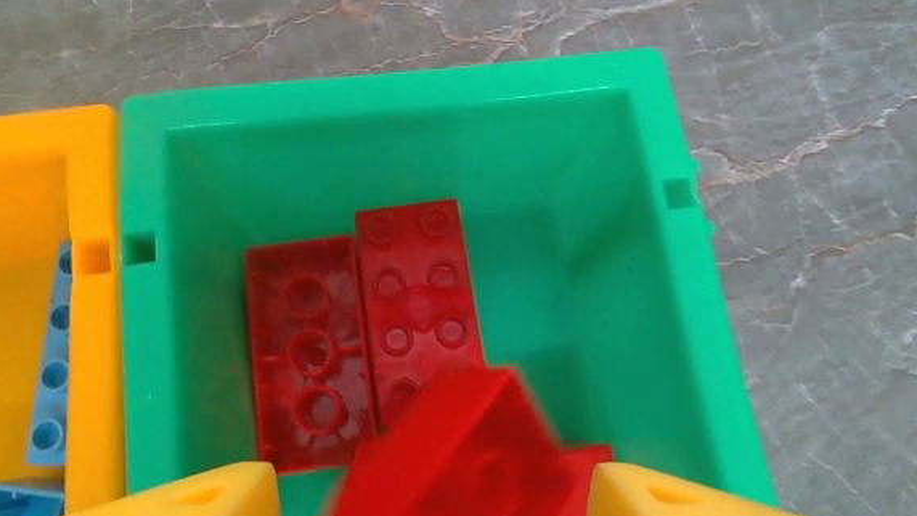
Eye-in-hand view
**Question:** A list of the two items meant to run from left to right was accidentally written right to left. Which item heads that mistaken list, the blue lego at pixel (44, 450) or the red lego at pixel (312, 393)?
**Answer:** the red lego

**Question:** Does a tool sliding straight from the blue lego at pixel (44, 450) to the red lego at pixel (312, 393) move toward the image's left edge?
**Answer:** no

